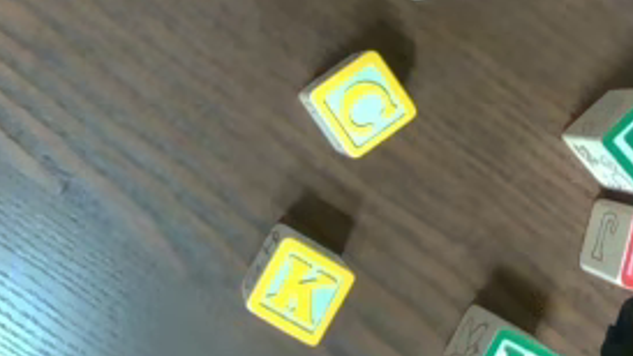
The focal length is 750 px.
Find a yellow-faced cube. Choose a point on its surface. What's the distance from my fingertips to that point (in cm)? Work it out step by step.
Where the fingertips would meet: at (232, 343), depth ≈ 9.5 cm
Yellow-faced cube: at (359, 102), depth ≈ 27.5 cm
Forward = object depth - fingertip depth = 27.5 - 9.5 = 18.0 cm
Right of the fingertips ≈ 4.4 cm
Down from the fingertips ≈ -2.5 cm
Total distance = sqrt(forward^2 + right^2 + down^2) = sqrt(18.0^2 + 4.4^2 + (-2.5)^2) = 18.7 cm
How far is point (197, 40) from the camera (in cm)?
30.2
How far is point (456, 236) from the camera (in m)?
0.306
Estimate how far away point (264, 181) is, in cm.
30.2
